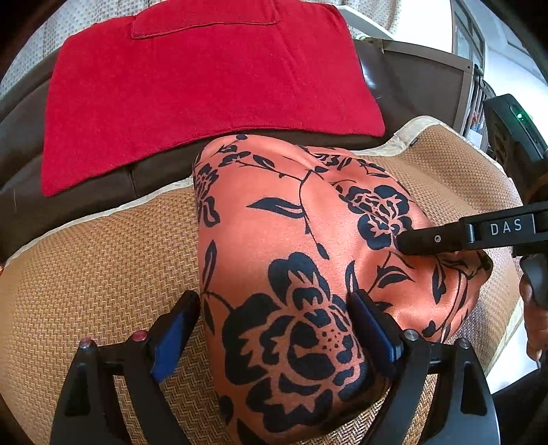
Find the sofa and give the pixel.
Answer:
[86,185]

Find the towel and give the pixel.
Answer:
[206,86]

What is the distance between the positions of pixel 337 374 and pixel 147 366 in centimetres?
7.1

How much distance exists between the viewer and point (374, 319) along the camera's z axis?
0.082m

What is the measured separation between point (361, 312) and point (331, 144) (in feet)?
1.587

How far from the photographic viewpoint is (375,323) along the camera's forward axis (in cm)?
8.0

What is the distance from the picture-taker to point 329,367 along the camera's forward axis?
6.9 cm

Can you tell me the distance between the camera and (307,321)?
0.263 ft

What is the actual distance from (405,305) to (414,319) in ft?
0.042

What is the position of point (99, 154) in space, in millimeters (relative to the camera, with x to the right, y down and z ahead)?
(-317, -148, 267)

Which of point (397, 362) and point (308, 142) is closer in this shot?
point (397, 362)

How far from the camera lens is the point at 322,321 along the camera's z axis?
0.081 metres

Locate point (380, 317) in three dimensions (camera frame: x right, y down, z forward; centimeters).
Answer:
(4.9, 3.7, 8.2)

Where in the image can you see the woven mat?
[103,253]

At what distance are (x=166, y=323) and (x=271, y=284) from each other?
51 millimetres

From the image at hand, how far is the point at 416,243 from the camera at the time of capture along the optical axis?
5.25 inches

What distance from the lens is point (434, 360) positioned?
55 mm

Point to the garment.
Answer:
(301,246)

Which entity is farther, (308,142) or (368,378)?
(308,142)

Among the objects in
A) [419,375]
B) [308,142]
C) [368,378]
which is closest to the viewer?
[419,375]

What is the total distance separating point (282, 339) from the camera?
7.5 cm
